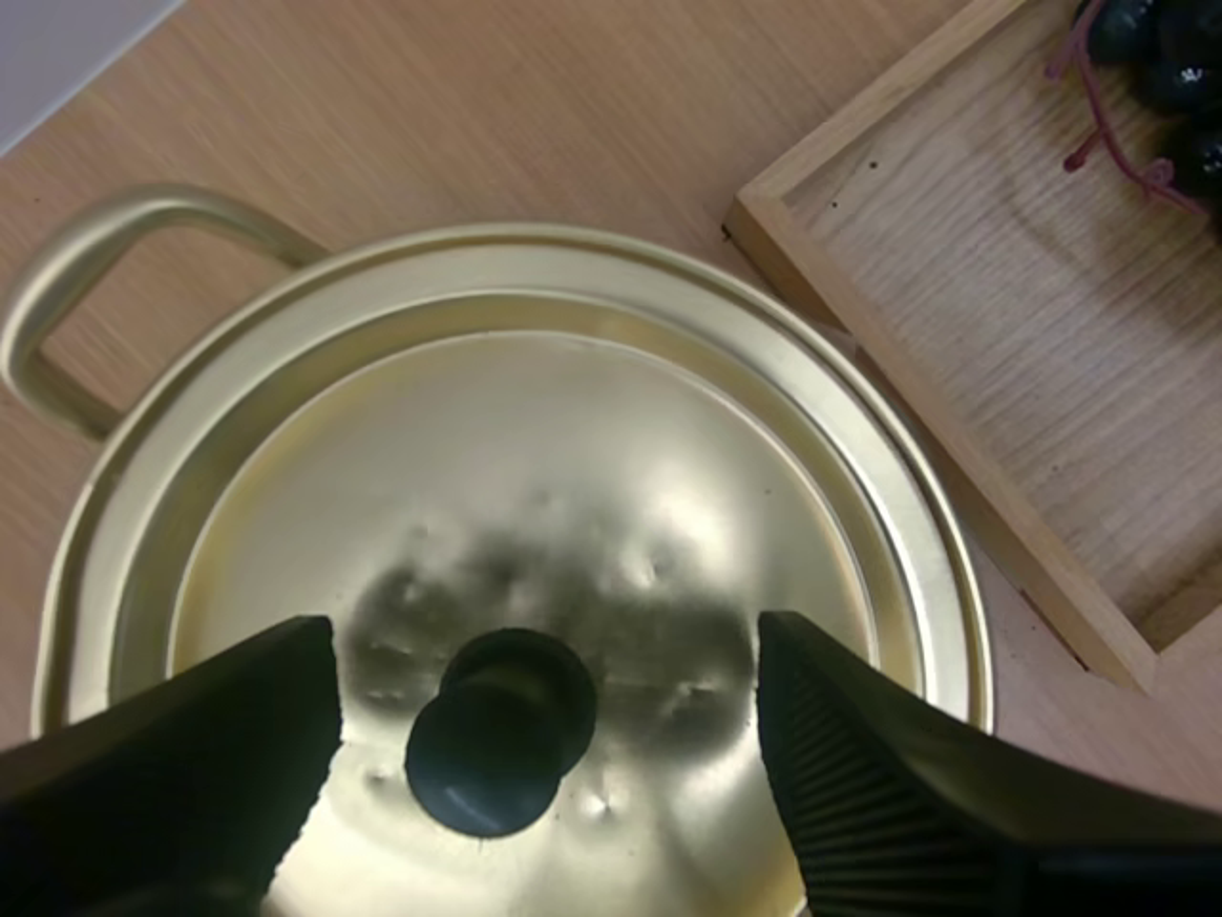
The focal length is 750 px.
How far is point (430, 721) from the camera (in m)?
0.106
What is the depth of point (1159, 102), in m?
0.185
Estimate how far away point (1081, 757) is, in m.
0.204
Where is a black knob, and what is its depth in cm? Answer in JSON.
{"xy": [503, 730], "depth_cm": 10.6}
